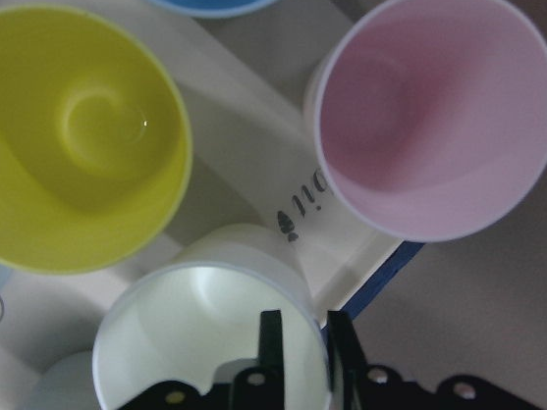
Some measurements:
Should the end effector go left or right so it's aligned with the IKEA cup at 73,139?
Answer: left
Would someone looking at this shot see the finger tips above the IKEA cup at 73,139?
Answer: no
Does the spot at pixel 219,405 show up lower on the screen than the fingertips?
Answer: yes
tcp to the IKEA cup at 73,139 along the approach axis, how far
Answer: approximately 51mm
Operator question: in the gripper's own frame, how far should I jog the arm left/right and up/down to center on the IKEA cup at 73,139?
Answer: 100mm to the left; 69mm up
